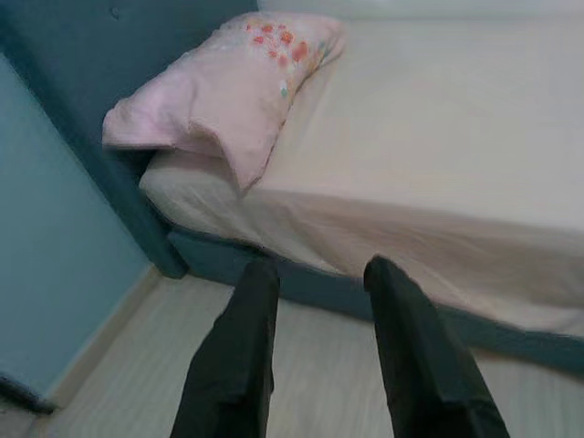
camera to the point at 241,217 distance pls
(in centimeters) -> about 78.2 cm
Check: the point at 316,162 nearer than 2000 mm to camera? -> yep
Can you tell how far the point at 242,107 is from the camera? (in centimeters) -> about 74.4 cm
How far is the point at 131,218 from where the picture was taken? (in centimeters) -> about 97.6 cm
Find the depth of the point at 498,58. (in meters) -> about 0.923 m
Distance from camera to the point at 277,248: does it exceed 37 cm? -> yep
